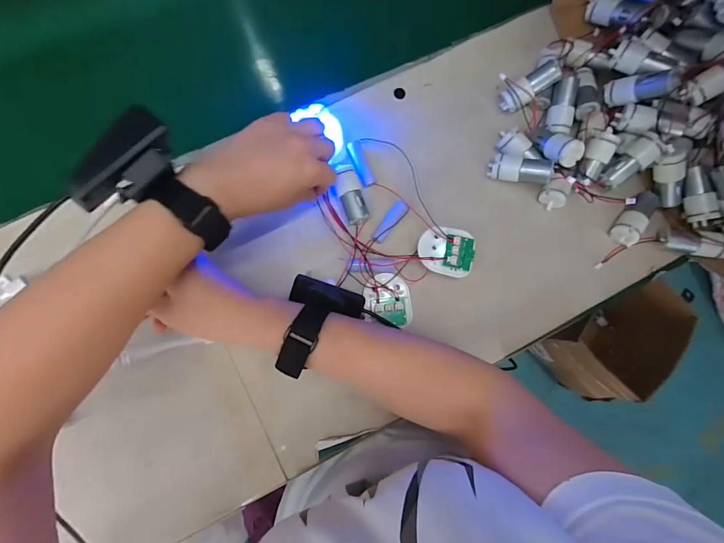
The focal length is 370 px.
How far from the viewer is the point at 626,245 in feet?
1.31

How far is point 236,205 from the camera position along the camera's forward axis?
0.889 ft

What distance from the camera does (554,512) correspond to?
0.657 feet

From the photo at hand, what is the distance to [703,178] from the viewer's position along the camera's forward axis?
0.39 metres

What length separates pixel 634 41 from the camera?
385 mm

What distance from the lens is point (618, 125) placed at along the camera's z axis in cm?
39.5

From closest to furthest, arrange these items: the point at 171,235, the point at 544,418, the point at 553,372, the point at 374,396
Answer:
1. the point at 171,235
2. the point at 544,418
3. the point at 374,396
4. the point at 553,372

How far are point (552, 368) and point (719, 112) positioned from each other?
0.82 m

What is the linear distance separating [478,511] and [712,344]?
1660 millimetres

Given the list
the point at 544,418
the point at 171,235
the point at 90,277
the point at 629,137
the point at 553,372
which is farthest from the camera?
the point at 553,372

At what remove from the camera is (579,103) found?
40.5cm

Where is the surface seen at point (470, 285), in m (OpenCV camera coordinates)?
(0.148, 0.019, 0.502)

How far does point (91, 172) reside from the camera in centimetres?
21.4

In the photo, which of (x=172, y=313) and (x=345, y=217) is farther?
(x=345, y=217)

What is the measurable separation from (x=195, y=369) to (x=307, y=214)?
0.651 feet

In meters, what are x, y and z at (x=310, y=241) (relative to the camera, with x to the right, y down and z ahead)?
(-0.054, -0.032, 0.387)

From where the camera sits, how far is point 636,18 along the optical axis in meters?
0.40

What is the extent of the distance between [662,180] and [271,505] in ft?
1.90

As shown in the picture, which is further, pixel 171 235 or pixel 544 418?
pixel 544 418

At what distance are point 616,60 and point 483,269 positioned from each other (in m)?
0.26

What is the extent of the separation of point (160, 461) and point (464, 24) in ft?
2.48

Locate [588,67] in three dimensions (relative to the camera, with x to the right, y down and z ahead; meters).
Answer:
(0.255, -0.230, 0.416)
